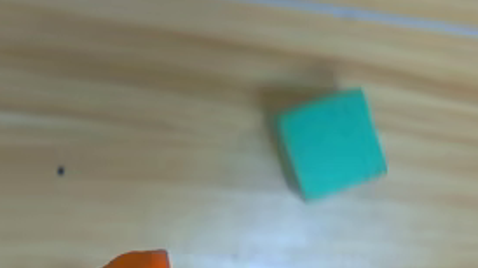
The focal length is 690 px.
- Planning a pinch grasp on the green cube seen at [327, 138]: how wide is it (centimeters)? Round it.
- 4 centimeters.
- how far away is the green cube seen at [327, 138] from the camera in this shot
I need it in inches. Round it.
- 12 inches.
